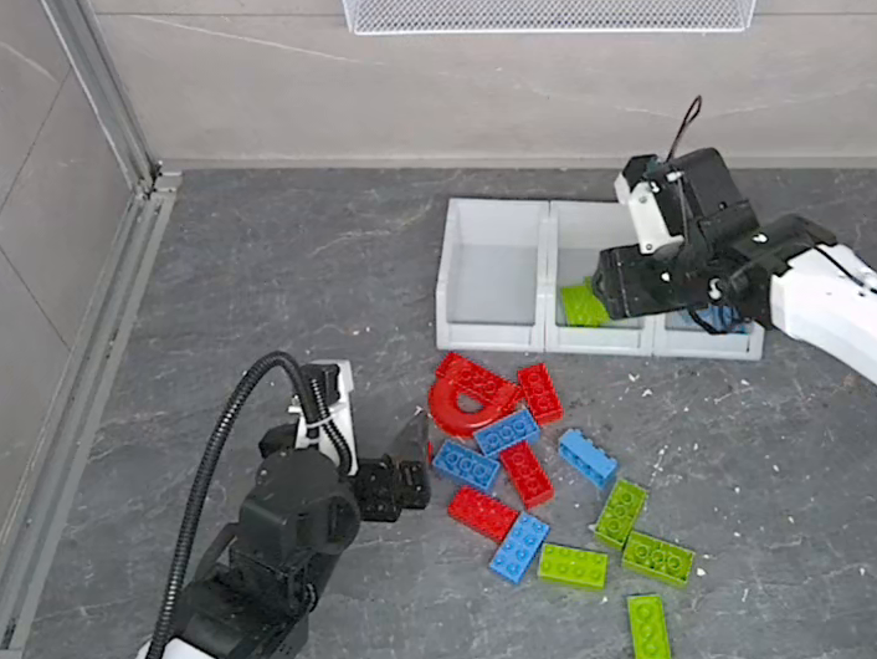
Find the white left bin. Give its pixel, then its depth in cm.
(491, 292), 108.8 cm
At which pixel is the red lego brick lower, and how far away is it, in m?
(483, 512), 0.901 m
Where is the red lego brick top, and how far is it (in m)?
(537, 382), 0.999 m
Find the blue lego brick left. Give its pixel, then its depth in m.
(466, 466), 0.933 m
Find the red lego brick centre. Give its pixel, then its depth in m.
(518, 459), 0.936 m
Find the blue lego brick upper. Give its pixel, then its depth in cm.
(516, 428), 95.8 cm
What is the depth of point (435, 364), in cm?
102.3
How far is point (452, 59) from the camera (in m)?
1.148
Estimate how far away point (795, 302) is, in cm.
63.6
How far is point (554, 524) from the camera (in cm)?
91.0
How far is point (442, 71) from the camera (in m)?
1.160
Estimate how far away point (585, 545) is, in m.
0.900
